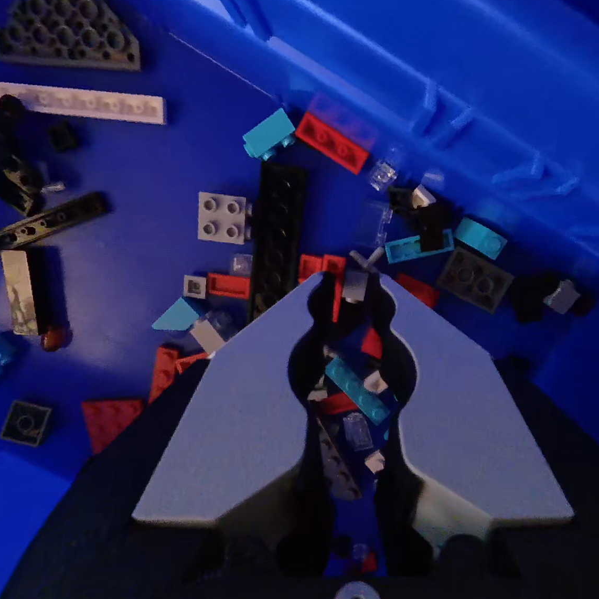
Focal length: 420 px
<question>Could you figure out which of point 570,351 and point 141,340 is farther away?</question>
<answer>Point 141,340</answer>
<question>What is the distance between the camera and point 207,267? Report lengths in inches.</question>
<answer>~6.6 inches</answer>
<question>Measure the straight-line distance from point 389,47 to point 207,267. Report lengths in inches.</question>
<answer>~4.3 inches</answer>
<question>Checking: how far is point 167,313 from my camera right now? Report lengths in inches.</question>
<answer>~6.4 inches</answer>
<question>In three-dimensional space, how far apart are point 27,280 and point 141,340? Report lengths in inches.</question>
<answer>~1.7 inches</answer>
